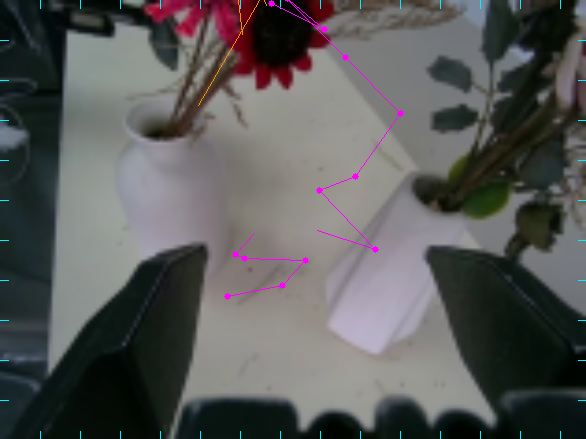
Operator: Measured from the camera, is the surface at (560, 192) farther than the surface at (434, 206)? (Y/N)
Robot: N.
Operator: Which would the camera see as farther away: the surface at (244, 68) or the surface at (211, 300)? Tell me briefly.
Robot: The surface at (211, 300).
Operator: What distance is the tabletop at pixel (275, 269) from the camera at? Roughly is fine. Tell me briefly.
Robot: The tabletop at pixel (275, 269) sits about 13 inches away.
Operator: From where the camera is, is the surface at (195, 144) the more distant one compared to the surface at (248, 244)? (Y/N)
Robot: N.
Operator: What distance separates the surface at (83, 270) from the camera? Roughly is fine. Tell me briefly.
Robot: The camera is 12 inches from the surface at (83, 270).
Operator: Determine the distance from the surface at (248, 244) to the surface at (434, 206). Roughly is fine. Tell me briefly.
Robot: Somewhere around 7 inches.
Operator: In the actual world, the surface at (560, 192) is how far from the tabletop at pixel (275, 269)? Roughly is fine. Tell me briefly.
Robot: It's about 9 inches.
